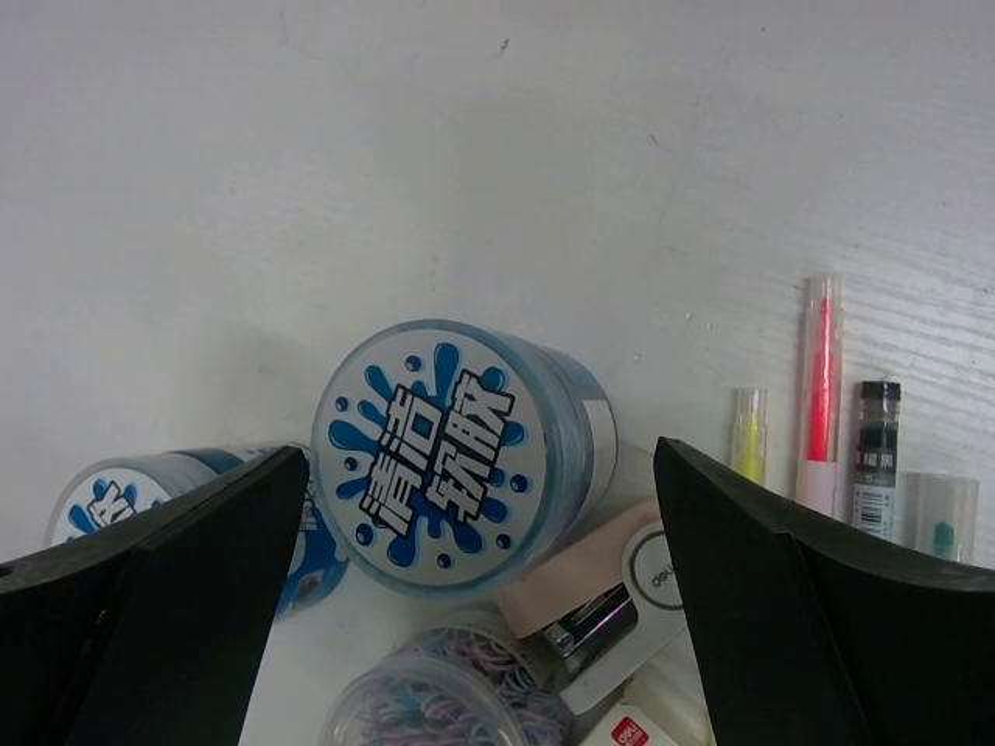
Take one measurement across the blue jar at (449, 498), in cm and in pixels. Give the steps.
True size ≈ 6.2 cm
Edge pixels: (424, 596), (494, 333)
Apparent size = √((494 - 424)² + (596 - 333)²) = 272 px
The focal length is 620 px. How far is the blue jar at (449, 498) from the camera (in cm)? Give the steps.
Distance from the camera = focal length · true size / apparent size = 620 · 6.2 / 272 = 14.1 cm
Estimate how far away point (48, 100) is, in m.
0.295
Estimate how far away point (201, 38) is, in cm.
26.2
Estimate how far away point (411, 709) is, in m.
0.165
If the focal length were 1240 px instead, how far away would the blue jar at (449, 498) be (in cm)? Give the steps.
Distance from the camera = focal length · true size / apparent size = 1240 · 6.2 / 272 = 28.3 cm
